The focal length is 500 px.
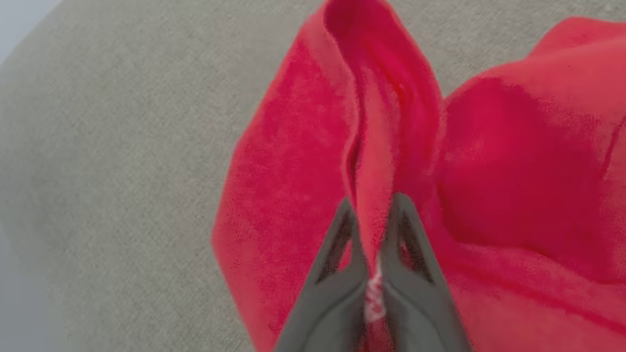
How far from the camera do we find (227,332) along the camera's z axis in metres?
0.232

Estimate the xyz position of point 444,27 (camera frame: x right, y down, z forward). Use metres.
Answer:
(0.067, -0.075, 0.247)

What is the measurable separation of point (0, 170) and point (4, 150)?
0.016m

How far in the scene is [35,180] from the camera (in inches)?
13.26

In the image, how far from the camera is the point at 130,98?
0.324m

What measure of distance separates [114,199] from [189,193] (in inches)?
2.06

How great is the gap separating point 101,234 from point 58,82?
140 mm

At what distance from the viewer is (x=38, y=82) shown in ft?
1.256

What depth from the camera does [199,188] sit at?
27.0cm

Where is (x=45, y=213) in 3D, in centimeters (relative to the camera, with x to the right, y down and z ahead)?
(-15.8, 2.1, 32.1)

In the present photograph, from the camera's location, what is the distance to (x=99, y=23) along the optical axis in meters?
0.380

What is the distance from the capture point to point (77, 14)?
40.2cm

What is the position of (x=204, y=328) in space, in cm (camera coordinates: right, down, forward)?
(-4.7, 6.7, 23.9)

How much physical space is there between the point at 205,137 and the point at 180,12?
11.1 cm

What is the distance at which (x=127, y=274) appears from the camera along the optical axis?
0.273 metres

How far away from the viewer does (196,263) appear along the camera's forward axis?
0.830 feet
